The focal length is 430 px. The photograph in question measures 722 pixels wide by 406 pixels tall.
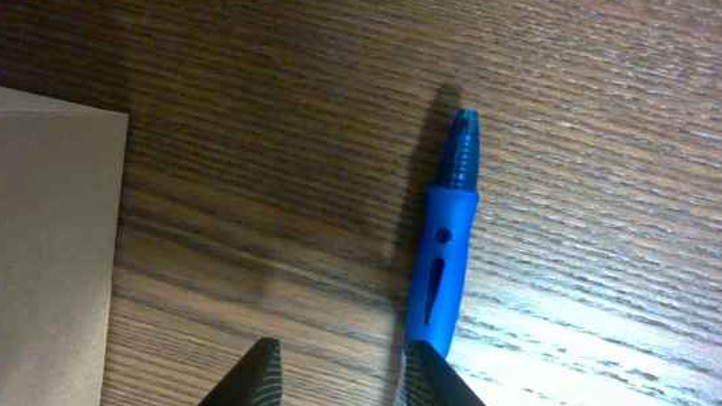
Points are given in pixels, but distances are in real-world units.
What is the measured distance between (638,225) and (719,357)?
40 millimetres

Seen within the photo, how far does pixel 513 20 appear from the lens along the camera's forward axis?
0.094 metres

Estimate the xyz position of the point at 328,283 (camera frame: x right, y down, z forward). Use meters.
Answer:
(-0.008, 0.020, 0.109)

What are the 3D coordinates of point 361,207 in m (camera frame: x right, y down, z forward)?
(0.000, 0.001, 0.105)

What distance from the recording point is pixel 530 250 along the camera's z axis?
105 millimetres

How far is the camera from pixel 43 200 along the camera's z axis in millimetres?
77

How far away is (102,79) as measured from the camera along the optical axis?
0.101 meters

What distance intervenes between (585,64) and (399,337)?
7.7cm

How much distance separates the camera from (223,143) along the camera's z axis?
0.103 metres

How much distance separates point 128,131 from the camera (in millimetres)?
104

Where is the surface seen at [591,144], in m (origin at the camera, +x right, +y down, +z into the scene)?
(0.052, -0.013, 0.099)

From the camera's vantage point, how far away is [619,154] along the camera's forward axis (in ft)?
0.324

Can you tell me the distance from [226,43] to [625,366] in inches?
4.89

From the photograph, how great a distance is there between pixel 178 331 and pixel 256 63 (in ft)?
0.241

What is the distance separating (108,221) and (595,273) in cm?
11.8

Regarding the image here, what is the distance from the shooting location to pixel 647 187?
100 mm

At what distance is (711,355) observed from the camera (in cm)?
10.7

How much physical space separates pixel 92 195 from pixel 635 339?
0.132 m
